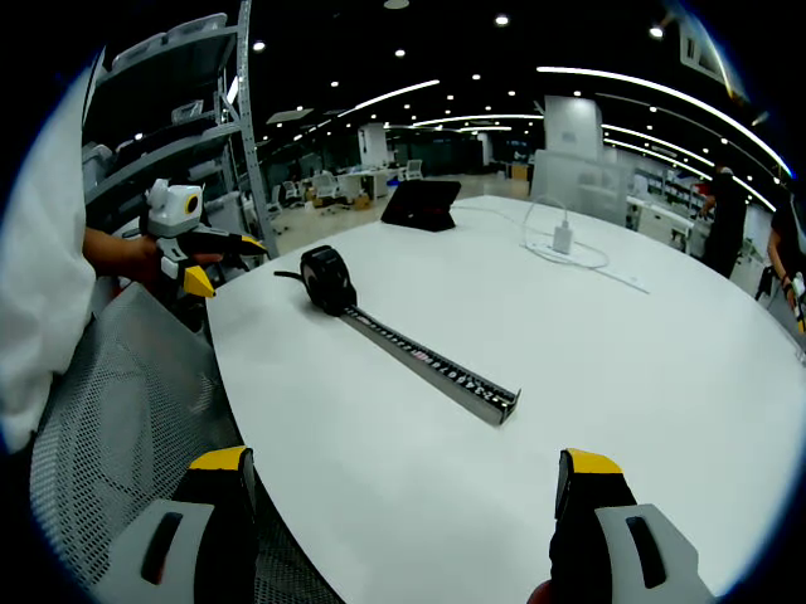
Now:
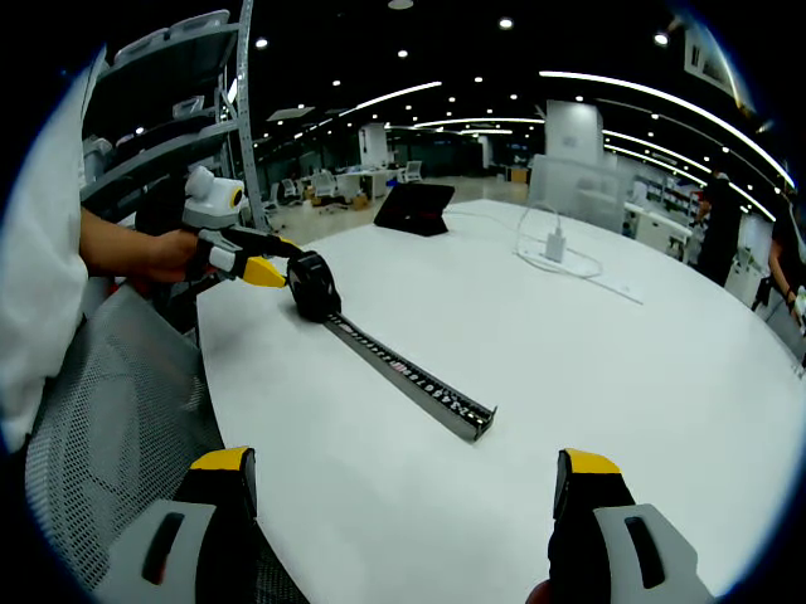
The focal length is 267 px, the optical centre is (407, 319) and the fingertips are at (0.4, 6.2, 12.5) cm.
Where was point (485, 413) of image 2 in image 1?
[509, 396]
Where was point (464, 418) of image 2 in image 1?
[489, 402]
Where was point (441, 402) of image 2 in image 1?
[465, 387]
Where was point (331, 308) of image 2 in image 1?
[347, 302]
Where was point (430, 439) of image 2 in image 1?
[451, 426]
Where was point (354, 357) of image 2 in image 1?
[373, 348]
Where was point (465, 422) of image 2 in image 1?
[490, 406]
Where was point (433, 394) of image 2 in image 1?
[457, 380]
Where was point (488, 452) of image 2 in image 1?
[510, 436]
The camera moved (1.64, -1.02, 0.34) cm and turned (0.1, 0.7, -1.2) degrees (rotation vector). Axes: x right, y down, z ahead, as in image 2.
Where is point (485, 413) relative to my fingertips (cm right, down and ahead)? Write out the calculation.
Same point in image 1: (509, 396)
Lens distortion: too large to triangulate
Depth ≈ 19.7 cm
Right of the camera ≈ 6.2 cm
Down from the camera ≈ 7.5 cm
Offset = (right, down, depth) − fingertips = (6.2, 7.5, 19.7) − (0.4, 6.2, 12.5) = (5.8, 1.3, 7.2) cm
Between the fingers? no
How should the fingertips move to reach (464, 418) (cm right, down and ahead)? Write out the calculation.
Same point in image 1: (489, 402)
Lens distortion: too large to triangulate
Depth ≈ 19.8 cm
Right of the camera ≈ 4.5 cm
Down from the camera ≈ 7.8 cm
Offset = (right, down, depth) − fingertips = (4.5, 7.8, 19.8) − (0.4, 6.2, 12.5) = (4.1, 1.6, 7.3) cm
Between the fingers? no
